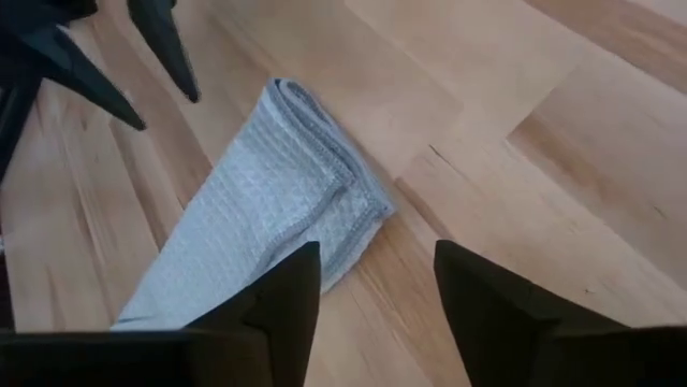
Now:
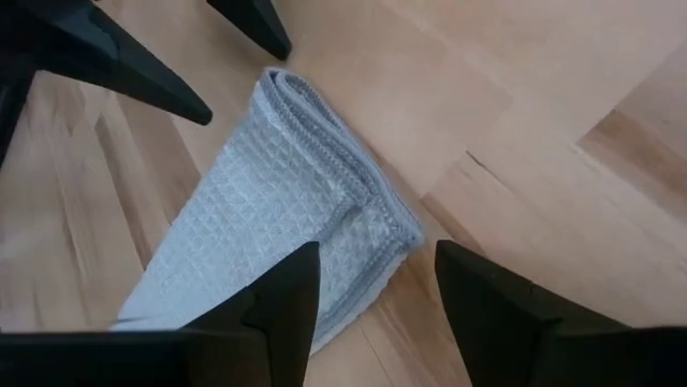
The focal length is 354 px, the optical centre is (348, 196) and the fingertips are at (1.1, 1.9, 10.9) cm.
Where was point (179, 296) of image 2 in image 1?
[194, 267]
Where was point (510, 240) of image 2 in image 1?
[459, 212]
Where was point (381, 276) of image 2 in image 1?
[362, 240]
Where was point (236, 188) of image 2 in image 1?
[245, 175]
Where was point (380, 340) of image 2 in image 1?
[361, 292]
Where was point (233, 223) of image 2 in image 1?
[241, 204]
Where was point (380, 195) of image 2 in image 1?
[361, 177]
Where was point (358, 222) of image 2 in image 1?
[344, 200]
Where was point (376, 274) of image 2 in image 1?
[357, 238]
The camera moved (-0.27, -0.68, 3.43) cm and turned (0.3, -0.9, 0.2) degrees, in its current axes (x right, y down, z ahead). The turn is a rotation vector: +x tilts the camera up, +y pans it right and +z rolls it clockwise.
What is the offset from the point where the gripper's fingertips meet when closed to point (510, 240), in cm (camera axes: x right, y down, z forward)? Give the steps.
In image 1: (459, 212)
Lens distortion: small
Corrected for the turn = (459, 212) rotated by (-0.3, 0.9, -0.2) degrees = (465, 214)
Disparity in x = 465 − 510 = -45 px
Pixels from centre = 465 − 348 = 117 px
Depth = (focal length × move right − pixels from centre × move ahead) ÷ disparity = (354 × (-0.27) − 117 × 3.43) ÷ (-45) = (-95.58 − 401.31) ÷ (-45) = -496.89 ÷ (-45) = 11.0 cm
Right of the camera = (x − centre x) × depth ÷ focal length = (510 − 348) × 11.0 ÷ 354 = 5.0 cm
Down from the camera = (y − centre y) × depth ÷ focal length = (240 − 196) × 11.0 ÷ 354 = 1.4 cm
From the fingertips = (right, down, depth) − fingertips = (5.0, 1.4, 11.0) − (1.1, 1.9, 10.9) = (3.9, -0.5, 0.1) cm
Between the fingers? maybe
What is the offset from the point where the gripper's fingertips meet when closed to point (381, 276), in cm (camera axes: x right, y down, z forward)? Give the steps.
In image 1: (362, 240)
Lens distortion: small
Corrected for the turn = (362, 240) rotated by (-0.3, 0.9, -0.2) degrees = (368, 242)
Disparity in y = 242 − 276 = -34 px
Pixels from centre = 242 − 196 = 46 px
Depth = (focal length × move down − pixels from centre × move ahead) ÷ disparity = (354 × (-0.68) − 46 × 3.43) ÷ (-34) = (-240.72 − 157.78) ÷ (-34) = -398.5 ÷ (-34) = 11.7 cm
Right of the camera = (x − centre x) × depth ÷ focal length = (381 − 348) × 11.7 ÷ 354 = 1.1 cm
Down from the camera = (y − centre y) × depth ÷ focal length = (276 − 196) × 11.7 ÷ 354 = 2.6 cm
From the fingertips = (right, down, depth) − fingertips = (1.1, 2.6, 11.7) − (1.1, 1.9, 10.9) = (0.0, 0.7, 0.8) cm
Between the fingers? maybe
